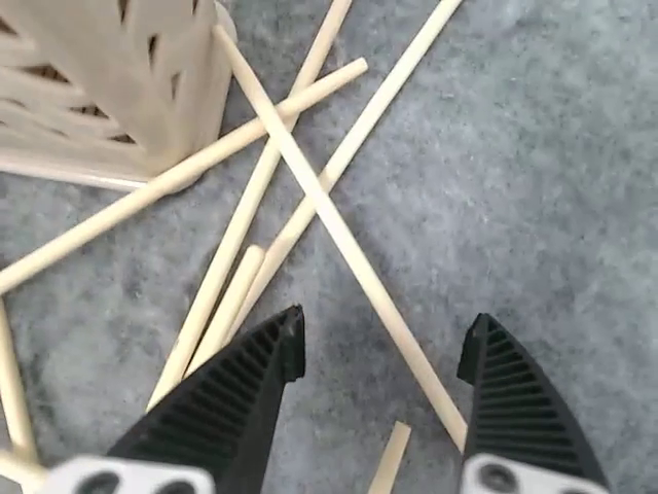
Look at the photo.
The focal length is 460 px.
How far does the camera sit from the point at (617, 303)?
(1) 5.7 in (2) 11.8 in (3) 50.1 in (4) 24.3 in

1

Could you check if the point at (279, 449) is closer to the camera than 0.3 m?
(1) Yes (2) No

1

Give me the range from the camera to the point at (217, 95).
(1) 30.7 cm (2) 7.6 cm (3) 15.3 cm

3

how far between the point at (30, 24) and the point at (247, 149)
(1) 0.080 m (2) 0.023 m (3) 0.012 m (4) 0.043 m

1

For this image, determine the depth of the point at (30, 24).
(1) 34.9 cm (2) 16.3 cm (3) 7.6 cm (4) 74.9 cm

3

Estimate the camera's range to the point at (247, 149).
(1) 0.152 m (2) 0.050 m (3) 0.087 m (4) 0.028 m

1

